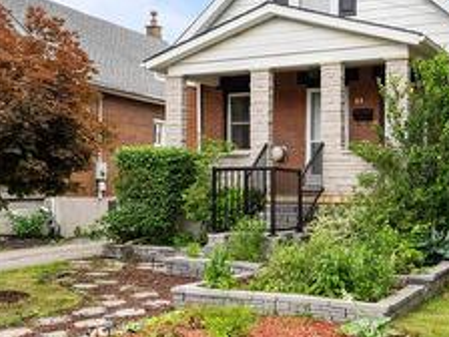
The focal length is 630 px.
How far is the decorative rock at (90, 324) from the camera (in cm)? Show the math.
Opposite edges: (73, 324), (111, 322)
Actual size ≈ 37.9 cm
Apparent size = sqrt((111 - 73)^2 + (324 - 322)^2) = 38 px
Distance = focal length * actual size / apparent size = 630 * 37.9 / 38 = 628.3 cm
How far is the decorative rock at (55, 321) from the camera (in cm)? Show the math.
Opposite edges: (37, 323), (69, 319)
Actual size ≈ 33.5 cm
Apparent size = sqrt((69 - 37)^2 + (323 - 319)^2) = 32 px
Distance = focal length * actual size / apparent size = 630 * 33.5 / 32 = 659.5 cm
